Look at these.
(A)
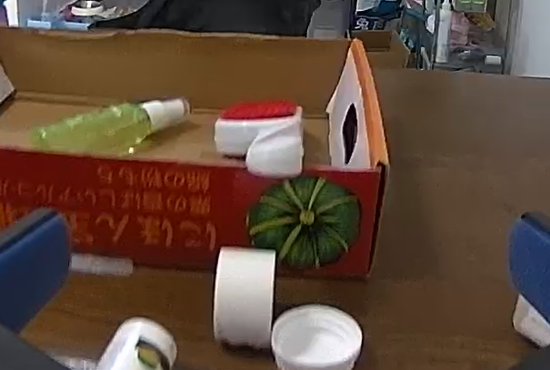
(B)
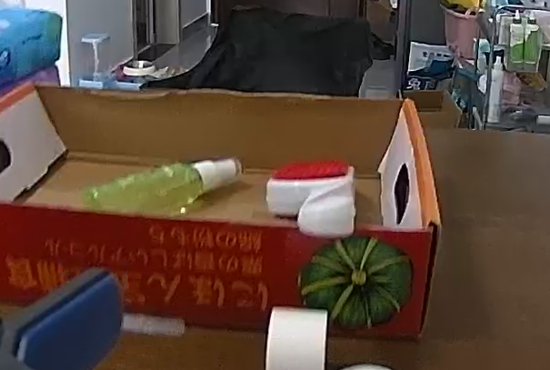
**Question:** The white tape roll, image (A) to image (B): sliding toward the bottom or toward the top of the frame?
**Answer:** Toward the bottom

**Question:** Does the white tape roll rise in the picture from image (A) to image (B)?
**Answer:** No

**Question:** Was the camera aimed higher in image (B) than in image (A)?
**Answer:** Yes

